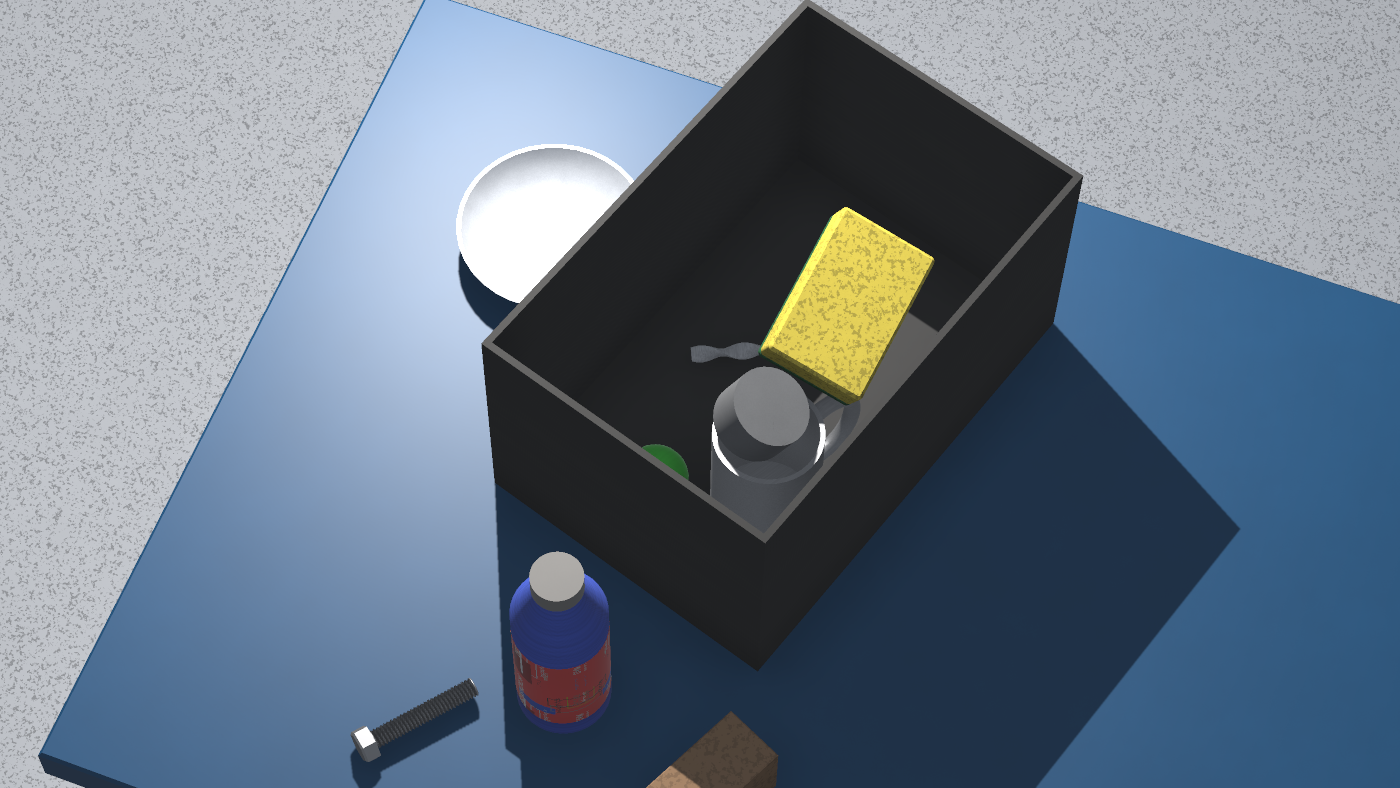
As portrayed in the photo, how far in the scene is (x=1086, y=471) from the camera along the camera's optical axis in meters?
2.039

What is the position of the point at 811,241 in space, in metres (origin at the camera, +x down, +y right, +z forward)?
(-0.095, 0.070, 2.111)

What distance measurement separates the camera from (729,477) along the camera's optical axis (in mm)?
1935

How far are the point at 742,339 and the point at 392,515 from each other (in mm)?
242

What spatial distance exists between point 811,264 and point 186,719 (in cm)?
44.8

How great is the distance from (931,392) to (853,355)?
5.0 centimetres

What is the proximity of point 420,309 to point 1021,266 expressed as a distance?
1.273ft

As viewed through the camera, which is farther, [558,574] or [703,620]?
[703,620]

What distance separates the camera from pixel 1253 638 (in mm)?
1987

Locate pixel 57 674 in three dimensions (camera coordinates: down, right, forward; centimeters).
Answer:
(24.1, -55.1, 289.3)

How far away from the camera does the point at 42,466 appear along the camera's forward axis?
298.9cm

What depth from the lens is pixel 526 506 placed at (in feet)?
6.640

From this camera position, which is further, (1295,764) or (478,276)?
(478,276)

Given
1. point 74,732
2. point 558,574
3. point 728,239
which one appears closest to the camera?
point 558,574

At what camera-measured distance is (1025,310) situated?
201.0cm

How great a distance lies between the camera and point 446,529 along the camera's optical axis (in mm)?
2016

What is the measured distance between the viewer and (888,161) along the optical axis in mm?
2067

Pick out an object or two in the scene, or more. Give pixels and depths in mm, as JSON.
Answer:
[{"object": "bolt", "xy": [410, 720], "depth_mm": 1941}, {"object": "bottle", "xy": [561, 645], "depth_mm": 1855}]
